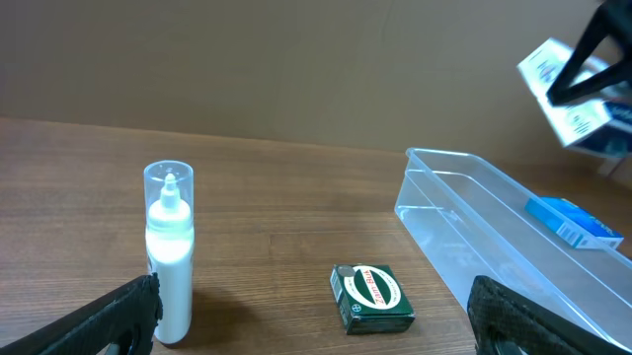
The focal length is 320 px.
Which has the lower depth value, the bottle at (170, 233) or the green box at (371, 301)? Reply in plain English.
Depth-wise, of the bottle at (170, 233) and the green box at (371, 301), the nearer is the bottle.
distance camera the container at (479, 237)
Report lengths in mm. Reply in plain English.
The estimated depth of the container at (479, 237) from the camera is 324 mm.
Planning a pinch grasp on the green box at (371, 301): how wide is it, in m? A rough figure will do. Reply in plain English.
The green box at (371, 301) is approximately 0.07 m in width.
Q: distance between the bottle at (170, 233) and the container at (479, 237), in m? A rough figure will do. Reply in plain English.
Measured in 3D, the distance from the bottle at (170, 233) to the container at (479, 237) is 0.29 m.
